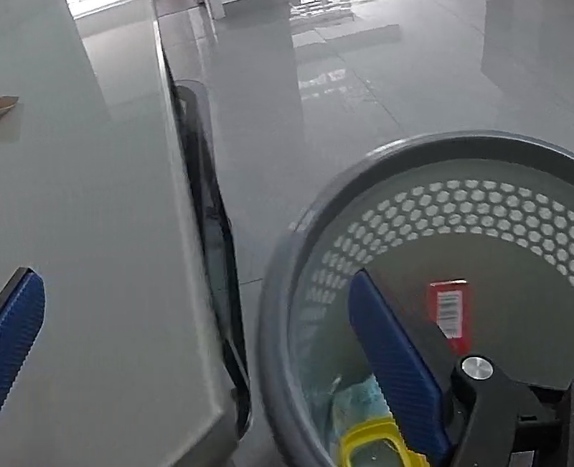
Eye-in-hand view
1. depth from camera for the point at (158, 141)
0.28 metres
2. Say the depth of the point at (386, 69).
1.68 metres
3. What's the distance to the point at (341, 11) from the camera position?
2.09 metres
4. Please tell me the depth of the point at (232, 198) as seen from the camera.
1.30 metres
